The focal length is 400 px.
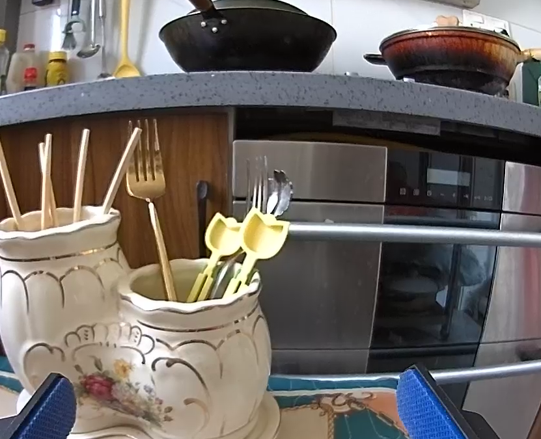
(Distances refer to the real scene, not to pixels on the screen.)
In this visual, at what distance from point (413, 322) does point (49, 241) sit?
508 millimetres

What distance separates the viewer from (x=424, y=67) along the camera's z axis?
0.725 meters

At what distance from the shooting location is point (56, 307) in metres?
0.185

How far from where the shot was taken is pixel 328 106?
0.465 metres

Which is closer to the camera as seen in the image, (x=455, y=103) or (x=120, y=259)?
(x=120, y=259)

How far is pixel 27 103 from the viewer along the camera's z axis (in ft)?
1.472

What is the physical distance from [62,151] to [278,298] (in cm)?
35.9

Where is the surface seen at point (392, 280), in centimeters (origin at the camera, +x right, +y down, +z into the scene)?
(17.0, 8.2, 53.5)

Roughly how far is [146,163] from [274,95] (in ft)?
0.766

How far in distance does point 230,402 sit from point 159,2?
1.094 meters

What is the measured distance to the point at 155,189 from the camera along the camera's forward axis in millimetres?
269

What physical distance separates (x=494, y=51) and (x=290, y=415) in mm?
745

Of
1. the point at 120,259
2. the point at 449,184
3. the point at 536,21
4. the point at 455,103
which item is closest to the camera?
the point at 120,259

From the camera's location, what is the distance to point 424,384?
0.092 m

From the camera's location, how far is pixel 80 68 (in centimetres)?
97.4

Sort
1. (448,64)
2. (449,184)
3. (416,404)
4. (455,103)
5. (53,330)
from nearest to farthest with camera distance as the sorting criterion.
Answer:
(416,404) < (53,330) < (455,103) < (449,184) < (448,64)

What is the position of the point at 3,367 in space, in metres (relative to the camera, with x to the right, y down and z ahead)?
(-0.242, 0.130, 0.287)

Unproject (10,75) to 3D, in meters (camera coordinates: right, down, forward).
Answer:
(-0.659, -0.398, 0.836)

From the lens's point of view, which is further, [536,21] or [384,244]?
[536,21]

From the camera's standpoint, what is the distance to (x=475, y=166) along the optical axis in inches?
20.15

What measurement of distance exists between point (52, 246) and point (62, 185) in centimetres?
36.1

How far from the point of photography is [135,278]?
8.76 inches

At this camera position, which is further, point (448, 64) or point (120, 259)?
point (448, 64)
